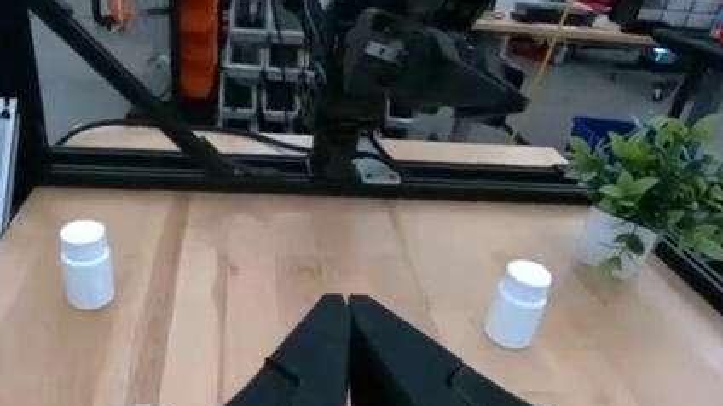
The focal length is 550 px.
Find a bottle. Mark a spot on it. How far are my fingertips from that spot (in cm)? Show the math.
Where the fingertips would meet: at (342, 314), depth ≈ 10.9 cm
Bottle: at (87, 255), depth ≈ 45.0 cm
Ahead = object depth − fingertip depth = 45.0 − 10.9 = 34.1 cm
Right of the fingertips ≈ -17.5 cm
Down from the fingertips ≈ 1.0 cm
Straight-line distance = √(ahead² + right² + down²) = √(34.1² + (-17.5)² + 1.0²) = 38.3 cm
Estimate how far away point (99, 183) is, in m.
0.650
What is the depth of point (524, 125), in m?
3.144
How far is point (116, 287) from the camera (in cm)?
50.3
